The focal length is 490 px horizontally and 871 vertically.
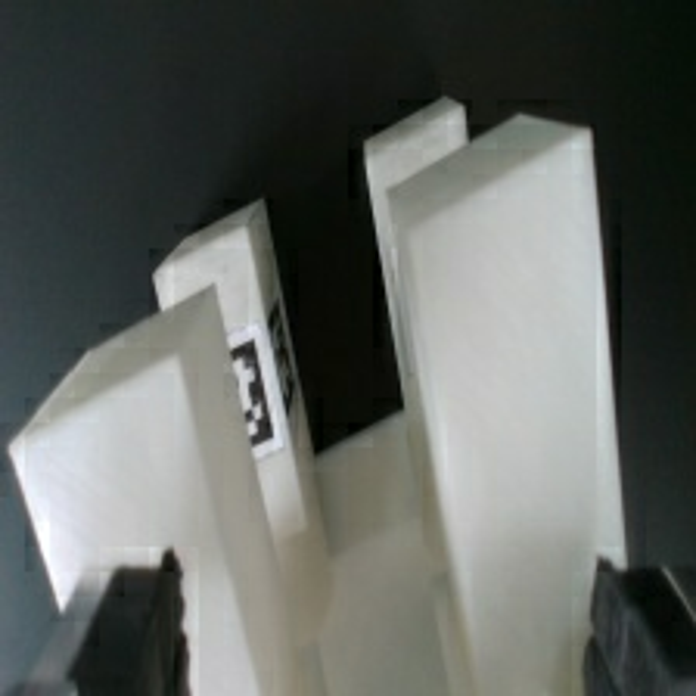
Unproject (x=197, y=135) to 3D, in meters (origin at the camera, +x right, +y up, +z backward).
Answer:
(-0.055, 0.041, -0.174)

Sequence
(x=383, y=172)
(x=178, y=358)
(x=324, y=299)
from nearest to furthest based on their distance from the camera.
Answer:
(x=178, y=358) → (x=383, y=172) → (x=324, y=299)

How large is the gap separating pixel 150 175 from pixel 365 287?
0.080 metres

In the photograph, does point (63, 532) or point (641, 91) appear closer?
point (63, 532)

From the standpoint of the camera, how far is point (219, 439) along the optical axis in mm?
103

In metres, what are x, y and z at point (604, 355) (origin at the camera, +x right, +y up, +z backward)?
(0.046, -0.001, -0.091)

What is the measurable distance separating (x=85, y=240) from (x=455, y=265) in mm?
147

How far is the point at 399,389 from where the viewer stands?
19.4cm

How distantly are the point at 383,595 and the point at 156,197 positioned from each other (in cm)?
11.5

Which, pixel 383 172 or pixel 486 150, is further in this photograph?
pixel 383 172

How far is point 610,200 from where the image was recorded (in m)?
0.186

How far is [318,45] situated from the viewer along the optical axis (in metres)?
0.171

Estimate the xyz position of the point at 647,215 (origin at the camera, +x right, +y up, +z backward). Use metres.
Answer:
(0.112, 0.027, -0.188)

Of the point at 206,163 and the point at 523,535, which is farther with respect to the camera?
the point at 206,163

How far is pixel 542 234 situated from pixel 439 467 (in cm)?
3.1

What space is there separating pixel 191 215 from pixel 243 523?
0.295 feet

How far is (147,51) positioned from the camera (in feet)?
0.551

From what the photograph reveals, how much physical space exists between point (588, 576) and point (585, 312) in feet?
0.102

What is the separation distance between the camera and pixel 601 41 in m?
0.176

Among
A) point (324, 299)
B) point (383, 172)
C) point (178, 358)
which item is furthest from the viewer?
point (324, 299)

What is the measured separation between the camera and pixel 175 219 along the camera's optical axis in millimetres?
178

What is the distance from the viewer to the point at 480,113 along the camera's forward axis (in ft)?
0.583

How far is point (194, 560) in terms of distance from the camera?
96mm
